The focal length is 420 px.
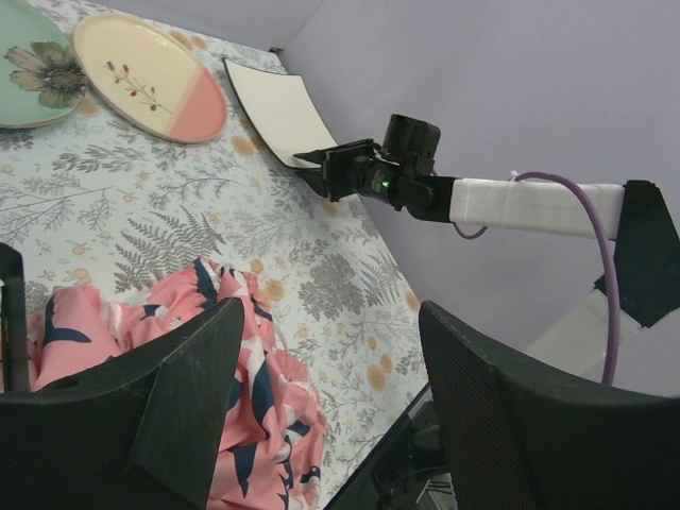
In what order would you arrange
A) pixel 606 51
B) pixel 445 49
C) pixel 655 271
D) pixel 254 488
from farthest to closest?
pixel 445 49
pixel 606 51
pixel 655 271
pixel 254 488

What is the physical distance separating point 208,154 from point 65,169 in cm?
19.7

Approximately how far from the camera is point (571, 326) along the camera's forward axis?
43.8 cm

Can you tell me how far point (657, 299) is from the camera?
0.378m

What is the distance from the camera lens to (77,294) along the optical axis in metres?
0.317

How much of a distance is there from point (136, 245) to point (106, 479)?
0.412 meters

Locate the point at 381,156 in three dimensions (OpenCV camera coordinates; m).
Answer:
(0.070, -0.142, 0.580)

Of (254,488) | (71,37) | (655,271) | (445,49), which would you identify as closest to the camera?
(254,488)

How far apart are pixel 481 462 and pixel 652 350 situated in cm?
71.1

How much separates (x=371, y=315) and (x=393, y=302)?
0.081m

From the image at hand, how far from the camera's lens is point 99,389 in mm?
69

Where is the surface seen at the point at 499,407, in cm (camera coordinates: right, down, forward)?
(3.1, 2.7, 7.5)

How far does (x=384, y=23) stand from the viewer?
0.778m

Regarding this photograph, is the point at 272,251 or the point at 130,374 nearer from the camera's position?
the point at 130,374

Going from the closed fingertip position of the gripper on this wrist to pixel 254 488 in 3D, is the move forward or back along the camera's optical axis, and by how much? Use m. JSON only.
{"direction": "forward", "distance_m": 0.194}

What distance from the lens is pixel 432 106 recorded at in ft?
2.492

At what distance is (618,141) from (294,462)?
0.635 metres

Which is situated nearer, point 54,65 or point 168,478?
point 168,478

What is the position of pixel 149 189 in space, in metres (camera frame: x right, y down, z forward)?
(-0.212, -0.081, 0.482)

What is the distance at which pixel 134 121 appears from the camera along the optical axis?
0.500 meters

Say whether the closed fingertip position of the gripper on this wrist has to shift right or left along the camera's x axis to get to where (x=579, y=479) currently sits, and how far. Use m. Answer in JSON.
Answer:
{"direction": "right", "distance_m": 0.035}

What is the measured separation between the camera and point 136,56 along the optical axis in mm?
558

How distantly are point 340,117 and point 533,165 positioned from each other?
38.9cm

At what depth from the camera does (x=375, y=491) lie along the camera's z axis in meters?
0.504

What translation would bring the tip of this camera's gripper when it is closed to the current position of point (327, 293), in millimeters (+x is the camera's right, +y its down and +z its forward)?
(-4, 34, 473)

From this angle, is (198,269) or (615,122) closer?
(198,269)

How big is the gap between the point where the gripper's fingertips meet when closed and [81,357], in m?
0.218
